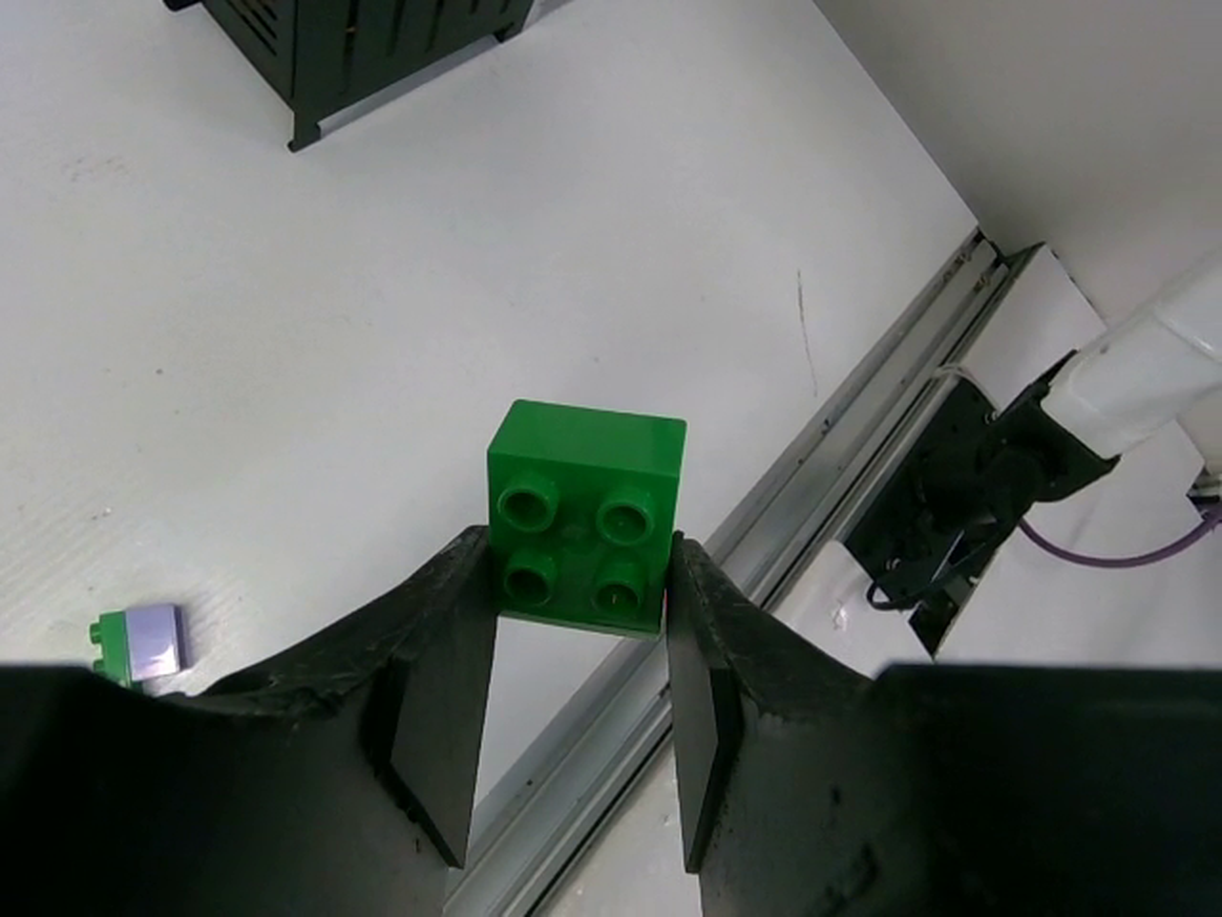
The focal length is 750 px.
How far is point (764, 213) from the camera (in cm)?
57.2
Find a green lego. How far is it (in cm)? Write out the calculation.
Position in the image: (583, 514)
Endpoints: (563, 626), (590, 410)
Span in the image = √((590 − 563)² + (626 − 410)²) = 218 px
Actual span ≈ 4.0 cm
Distance = focal length × actual span ÷ span in the image = 750 × 4.0 ÷ 218 = 13.8 cm
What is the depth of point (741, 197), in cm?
56.6
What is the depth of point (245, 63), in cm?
43.1
